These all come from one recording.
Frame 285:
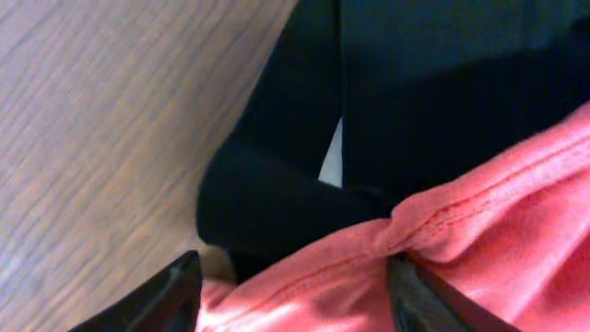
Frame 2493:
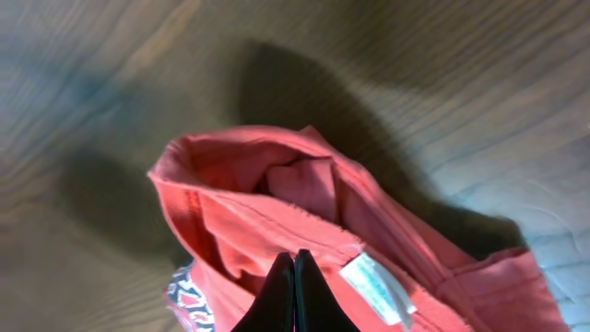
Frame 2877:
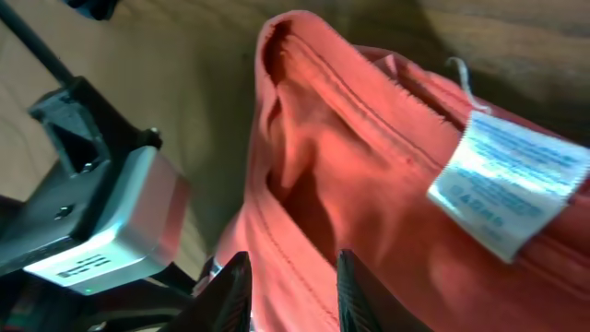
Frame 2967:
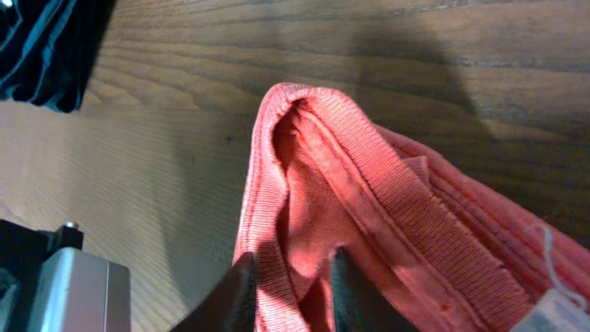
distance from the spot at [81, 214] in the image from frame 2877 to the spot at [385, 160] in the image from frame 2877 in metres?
0.122m
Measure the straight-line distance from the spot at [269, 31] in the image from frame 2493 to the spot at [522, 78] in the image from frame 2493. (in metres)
0.137m
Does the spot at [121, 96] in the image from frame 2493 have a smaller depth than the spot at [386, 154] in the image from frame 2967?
no
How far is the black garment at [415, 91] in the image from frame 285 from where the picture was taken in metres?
0.111m
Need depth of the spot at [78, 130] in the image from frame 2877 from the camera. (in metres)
0.100m
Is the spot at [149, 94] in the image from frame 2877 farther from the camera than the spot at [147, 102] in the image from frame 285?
yes
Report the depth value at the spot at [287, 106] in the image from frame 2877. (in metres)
0.167m
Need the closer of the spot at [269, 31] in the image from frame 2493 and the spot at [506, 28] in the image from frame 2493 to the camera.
the spot at [506, 28] in the image from frame 2493
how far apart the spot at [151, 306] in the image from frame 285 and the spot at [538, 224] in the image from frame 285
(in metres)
0.105m
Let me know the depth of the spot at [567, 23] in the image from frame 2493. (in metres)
0.131m
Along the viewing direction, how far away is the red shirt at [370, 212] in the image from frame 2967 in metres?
0.091m
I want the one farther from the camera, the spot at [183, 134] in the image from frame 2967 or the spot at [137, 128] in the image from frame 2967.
the spot at [137, 128] in the image from frame 2967
